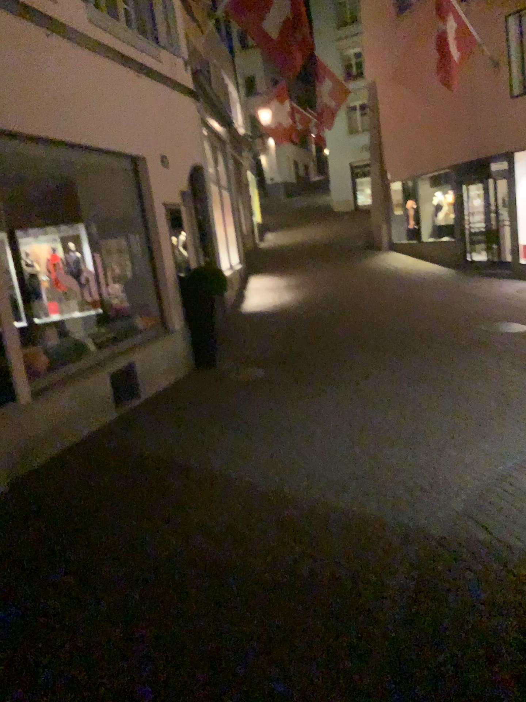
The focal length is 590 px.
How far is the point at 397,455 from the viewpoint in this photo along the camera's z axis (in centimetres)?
462

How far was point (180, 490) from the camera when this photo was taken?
409 cm

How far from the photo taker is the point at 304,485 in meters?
4.11

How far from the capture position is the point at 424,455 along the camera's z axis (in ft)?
15.1

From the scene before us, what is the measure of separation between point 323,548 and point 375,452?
159cm

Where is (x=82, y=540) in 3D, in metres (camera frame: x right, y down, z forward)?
(-1.05, 1.15, 3.46)

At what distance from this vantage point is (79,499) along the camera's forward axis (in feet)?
13.2

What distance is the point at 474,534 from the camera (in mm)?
3303

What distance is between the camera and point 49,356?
4945 mm

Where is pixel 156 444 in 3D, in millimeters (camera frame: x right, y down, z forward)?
(-883, 843, 4930)

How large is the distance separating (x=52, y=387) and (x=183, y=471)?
1.39 metres

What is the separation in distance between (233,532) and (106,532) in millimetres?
764

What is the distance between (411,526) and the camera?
3.44 metres

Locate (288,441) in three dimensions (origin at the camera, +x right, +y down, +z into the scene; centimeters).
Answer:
(22, 82, 493)

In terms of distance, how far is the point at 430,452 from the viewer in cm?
467
